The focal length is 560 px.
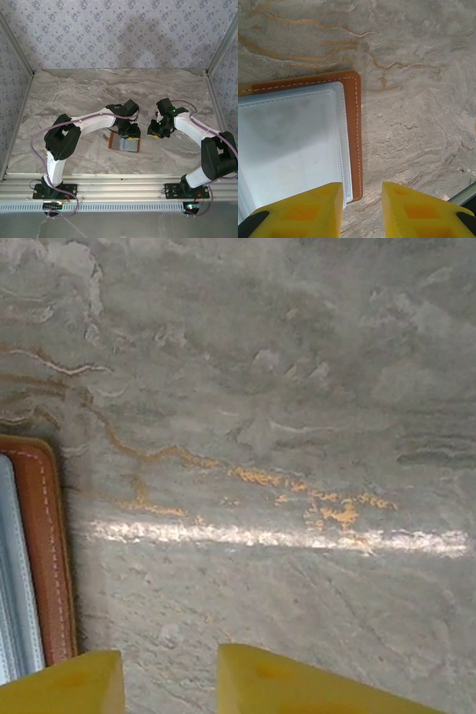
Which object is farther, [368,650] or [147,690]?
[147,690]

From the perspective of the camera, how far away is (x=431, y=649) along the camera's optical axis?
0.14 metres

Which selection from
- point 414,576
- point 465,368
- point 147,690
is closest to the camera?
point 465,368

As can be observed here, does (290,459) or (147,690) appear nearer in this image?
(290,459)

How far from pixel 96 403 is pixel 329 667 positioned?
91mm

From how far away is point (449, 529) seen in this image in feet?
0.42

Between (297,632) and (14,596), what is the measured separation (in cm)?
8.1

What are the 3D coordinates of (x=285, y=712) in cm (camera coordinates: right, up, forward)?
(0.6, -2.9, 7.1)

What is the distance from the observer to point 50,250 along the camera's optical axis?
12.4 centimetres

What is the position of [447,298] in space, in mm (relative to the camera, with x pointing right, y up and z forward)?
(39, 33, 109)

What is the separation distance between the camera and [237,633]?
0.15 metres

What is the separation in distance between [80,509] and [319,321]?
0.08m

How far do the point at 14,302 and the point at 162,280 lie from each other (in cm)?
4.0

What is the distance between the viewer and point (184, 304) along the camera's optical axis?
0.12 m

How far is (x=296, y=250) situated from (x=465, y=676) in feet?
0.35

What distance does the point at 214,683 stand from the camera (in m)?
0.16

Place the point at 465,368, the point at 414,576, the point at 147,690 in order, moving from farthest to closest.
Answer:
1. the point at 147,690
2. the point at 414,576
3. the point at 465,368

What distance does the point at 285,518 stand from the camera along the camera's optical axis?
5.35 inches

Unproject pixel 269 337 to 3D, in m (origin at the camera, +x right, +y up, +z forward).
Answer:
(0.007, 0.030, 0.120)

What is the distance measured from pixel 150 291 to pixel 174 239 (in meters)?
0.01

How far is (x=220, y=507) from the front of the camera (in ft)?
0.46

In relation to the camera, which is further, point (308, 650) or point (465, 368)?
point (308, 650)

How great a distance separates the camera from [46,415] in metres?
0.14
